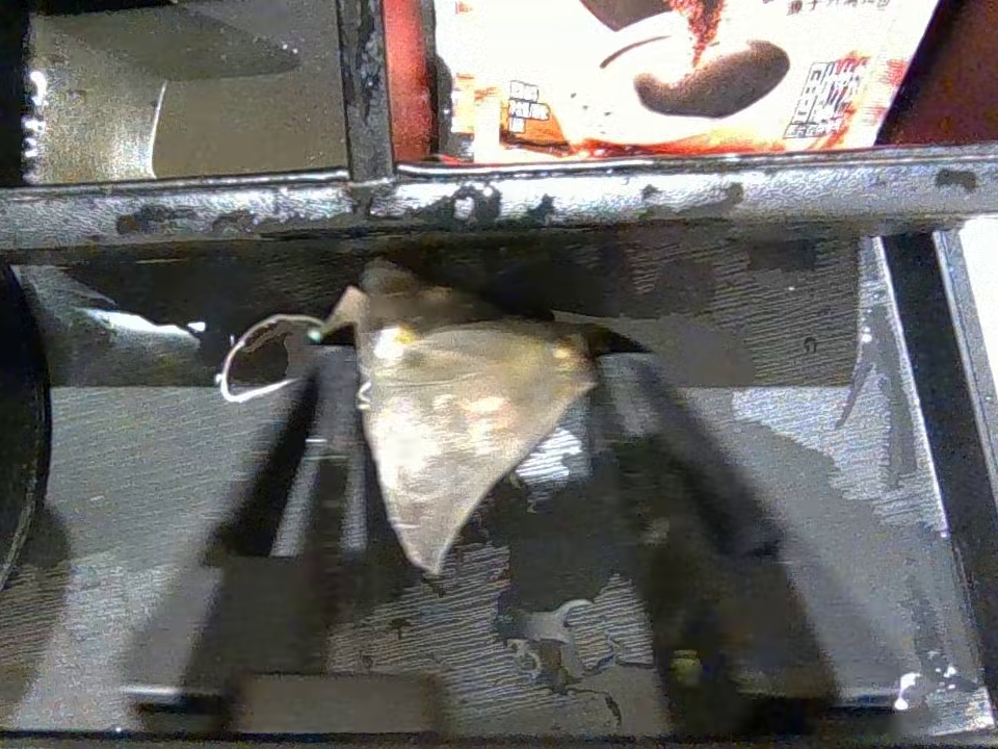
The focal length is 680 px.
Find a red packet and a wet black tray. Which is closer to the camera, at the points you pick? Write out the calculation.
Red packet: at (668, 72), depth ~ 9.8 cm
Wet black tray: at (793, 467), depth ~ 13.1 cm
Comparison: 9.8 < 13.1
Answer: red packet
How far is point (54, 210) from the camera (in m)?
0.078
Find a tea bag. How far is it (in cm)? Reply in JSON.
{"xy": [463, 416], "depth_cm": 10.8}
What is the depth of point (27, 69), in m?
0.128
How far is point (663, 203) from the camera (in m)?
0.072
